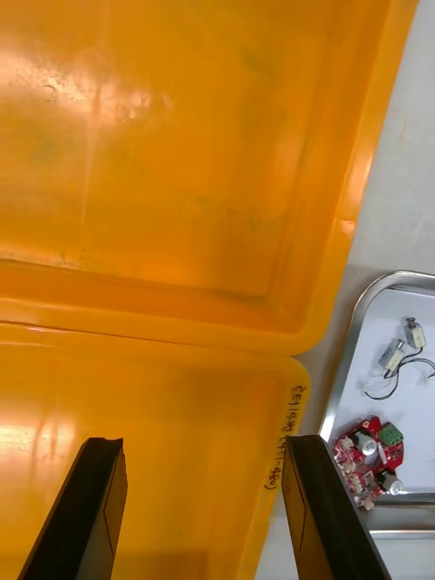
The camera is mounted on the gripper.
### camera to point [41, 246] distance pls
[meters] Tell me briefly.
Maybe 0.254 m.

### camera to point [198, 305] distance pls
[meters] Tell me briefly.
Maybe 0.249 m.

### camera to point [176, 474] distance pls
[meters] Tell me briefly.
Maybe 0.320 m.

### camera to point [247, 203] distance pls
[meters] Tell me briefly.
Maybe 0.270 m.

